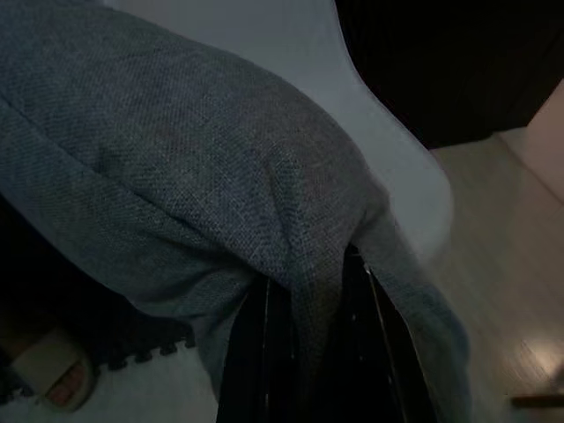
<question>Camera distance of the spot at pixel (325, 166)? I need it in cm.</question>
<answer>Maybe 9.6 cm.</answer>
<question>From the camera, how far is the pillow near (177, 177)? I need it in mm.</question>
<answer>Estimated at 87 mm.</answer>
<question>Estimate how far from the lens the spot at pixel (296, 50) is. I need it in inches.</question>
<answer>23.3 in.</answer>
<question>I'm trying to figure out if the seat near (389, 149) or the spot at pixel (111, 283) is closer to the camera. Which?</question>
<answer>I'd say the spot at pixel (111, 283).</answer>
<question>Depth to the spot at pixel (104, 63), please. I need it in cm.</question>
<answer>10.2 cm, roughly.</answer>
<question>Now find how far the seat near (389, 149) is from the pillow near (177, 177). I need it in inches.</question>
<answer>Around 20.6 in, point to point.</answer>
